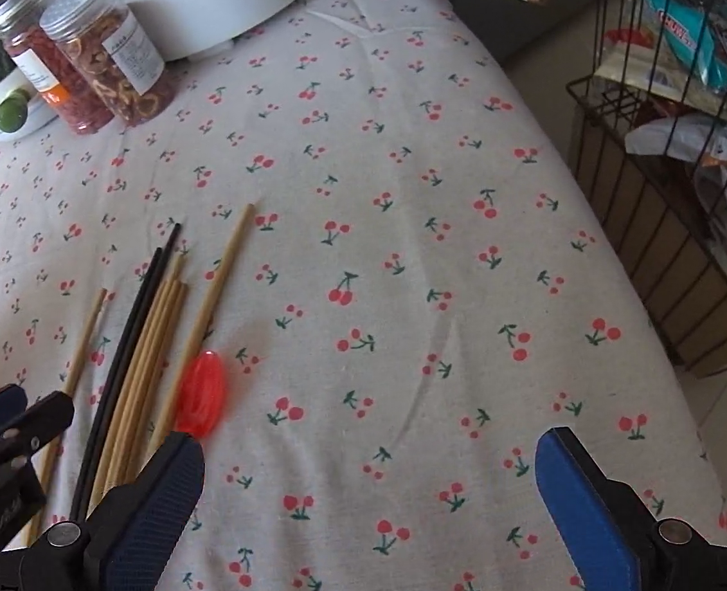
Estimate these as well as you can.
Point x=427, y=312: more than 33 cm from the lens or not? True or false?
False

Give the depth of point x=158, y=252 relative to the camera. Use cm.
~26.8 cm

Distance of point x=261, y=27 from camera < 10 cm? True or false?
False

Farther one, point x=305, y=479 or point x=554, y=552?
Point x=305, y=479

Work out how far point x=690, y=40 is from the camera's viewpoint. Use cm.
~21.8 cm

10 cm — is point x=687, y=41 closer than that to the camera? True or false?
False

distance point x=687, y=41 and point x=261, y=27
Use cm.
~32.5 cm

